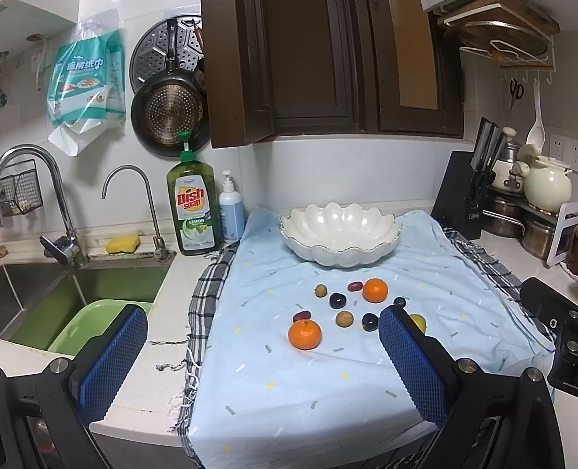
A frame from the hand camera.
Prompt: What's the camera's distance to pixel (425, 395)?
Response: Looks like 7.3 centimetres.

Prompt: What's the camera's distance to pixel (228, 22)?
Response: Looks like 33.5 centimetres.

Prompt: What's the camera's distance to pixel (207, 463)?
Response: Looks like 24.2 centimetres.

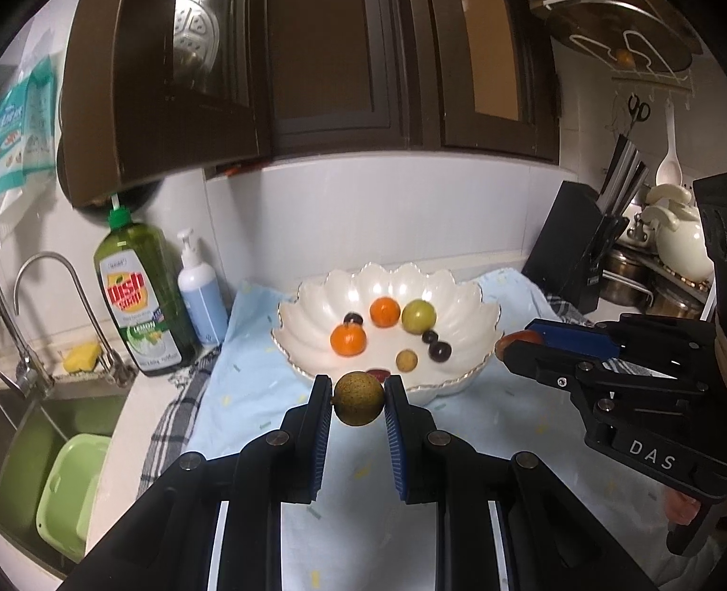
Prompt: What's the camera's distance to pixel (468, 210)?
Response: Looks like 49.6 centimetres.

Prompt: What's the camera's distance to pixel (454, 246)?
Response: Looks like 52.3 centimetres.

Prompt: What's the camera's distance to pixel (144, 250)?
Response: Looks like 28.7 centimetres.

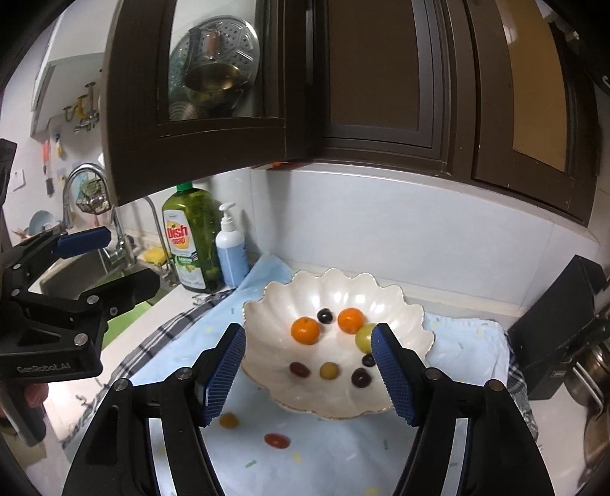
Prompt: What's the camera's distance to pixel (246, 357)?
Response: Looks like 28.1 centimetres.

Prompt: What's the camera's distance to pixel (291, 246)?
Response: Looks like 47.1 centimetres.

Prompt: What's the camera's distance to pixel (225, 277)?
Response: Looks like 48.4 centimetres.

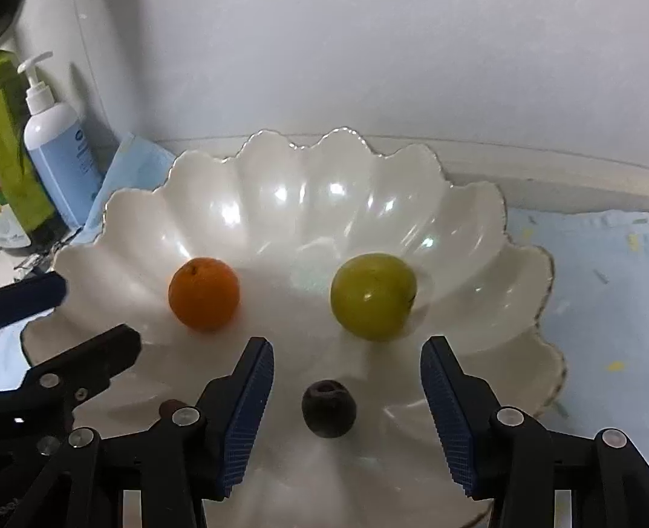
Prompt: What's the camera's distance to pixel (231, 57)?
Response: Looks like 25.0 centimetres.

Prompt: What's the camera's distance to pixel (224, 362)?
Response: Looks like 21.1 centimetres.

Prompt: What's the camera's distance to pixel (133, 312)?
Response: Looks like 22.7 centimetres.

